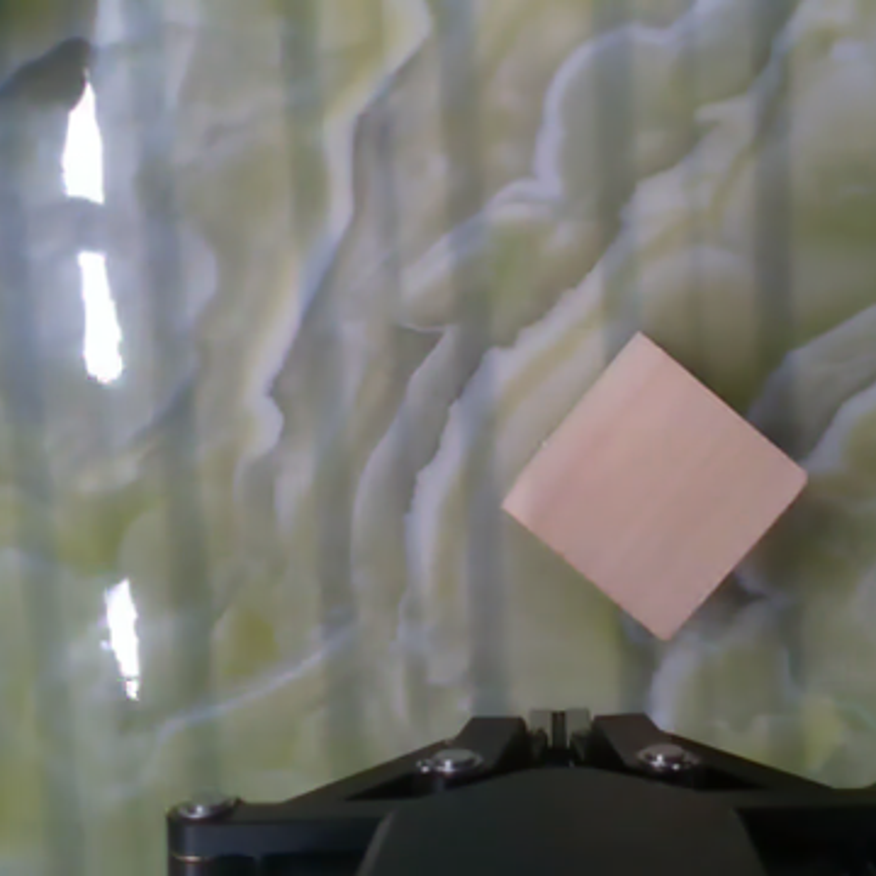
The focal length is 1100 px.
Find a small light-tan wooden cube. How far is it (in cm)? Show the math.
Pixel: (653, 487)
Edge pixels: (582, 573), (725, 404)
Size in pixels = √((725 - 582)² + (573 - 404)²) = 221 px
Real size ≈ 5.0 cm
Depth = focal length · real size / size in pixels = 1100 · 5.0 / 221 = 24.9 cm
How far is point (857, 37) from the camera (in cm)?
27.8
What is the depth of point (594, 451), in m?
0.247
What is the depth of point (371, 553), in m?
0.296
